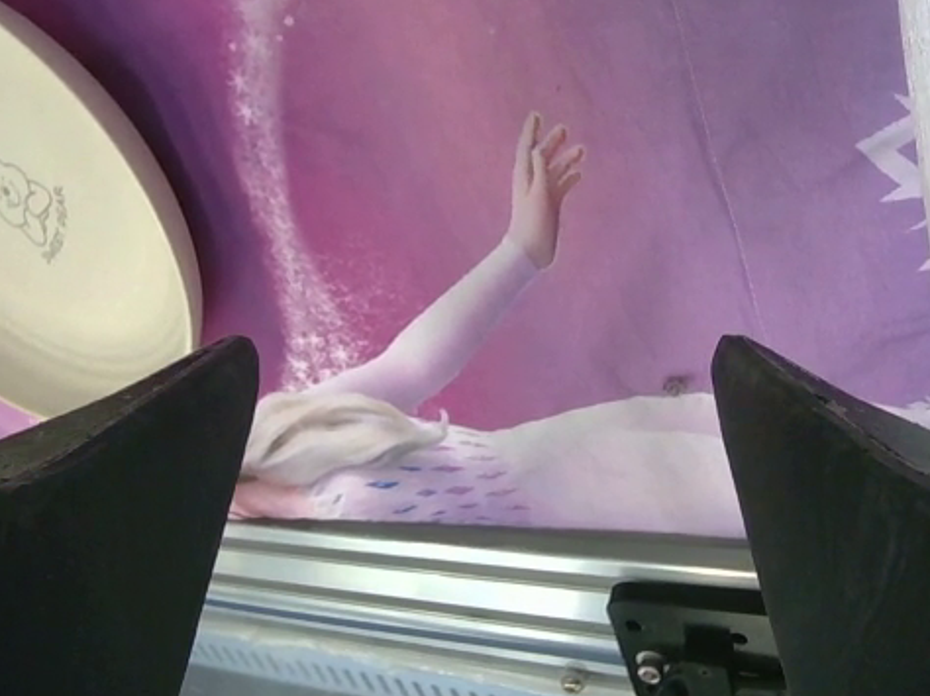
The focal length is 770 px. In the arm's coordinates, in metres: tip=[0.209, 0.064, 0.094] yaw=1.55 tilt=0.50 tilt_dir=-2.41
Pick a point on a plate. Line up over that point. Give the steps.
Plate: pixel (38, 263)
Spot straight below the gripper: (586, 181)
Error right in the picture ≈ -0.229 m
Error up in the picture ≈ -0.077 m
Picture right, in the arm's axes = (cos(yaw), sin(yaw)) = (cos(1.55), sin(1.55)) = (0.021, 1.000)
Picture up, in the arm's axes = (-sin(yaw), cos(yaw)) = (-1.000, 0.021)
Move = error right × picture right + error up × picture up = -0.229 × (0.021, 1.000) + (-0.077) × (-1.000, 0.021) = (0.072, -0.231) m
Goal = tip + move = (0.209, 0.064) + (0.072, -0.231) = (0.281, -0.167) m
Length of the move = √(0.072² + (-0.231)²) = 0.242 m
Lined up before moving (within 0.02 m)? 0.242 ≥ 0.02, so no
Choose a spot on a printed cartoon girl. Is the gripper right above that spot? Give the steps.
Printed cartoon girl: pixel (338, 449)
Spot straight below the gripper: (586, 181)
Error right in the picture ≈ -0.096 m
Error up in the picture ≈ -0.140 m
Picture right, in the arm's axes = (cos(yaw), sin(yaw)) = (cos(1.55), sin(1.55)) = (0.021, 1.000)
Picture up, in the arm's axes = (-sin(yaw), cos(yaw)) = (-1.000, 0.021)
Move = error right × picture right + error up × picture up = -0.096 × (0.021, 1.000) + (-0.140) × (-1.000, 0.021) = (0.138, -0.099) m
Goal = tip + move = (0.209, 0.064) + (0.138, -0.099) = (0.347, -0.035) m
Length of the move = √(0.138² + (-0.099)²) = 0.170 m
Lined up (within 0.02 m)? 0.170 ≥ 0.02, so no
